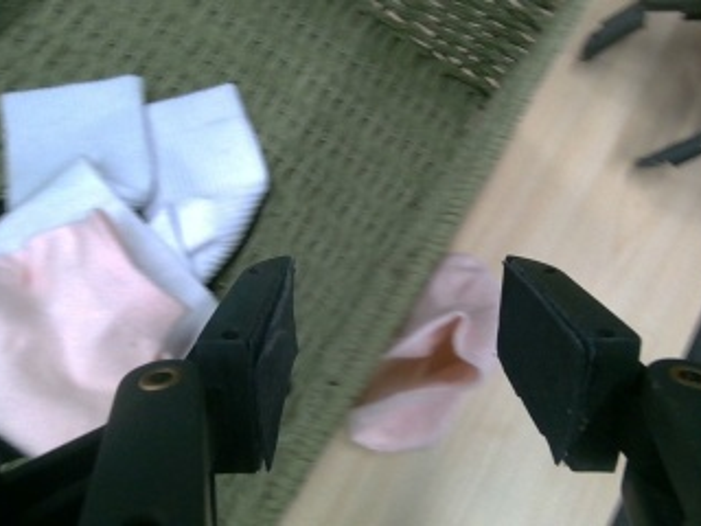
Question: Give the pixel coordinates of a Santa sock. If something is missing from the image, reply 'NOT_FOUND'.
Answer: NOT_FOUND

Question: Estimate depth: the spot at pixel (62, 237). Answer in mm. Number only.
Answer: 205

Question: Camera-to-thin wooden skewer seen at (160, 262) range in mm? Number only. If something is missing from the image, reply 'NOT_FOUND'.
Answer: NOT_FOUND

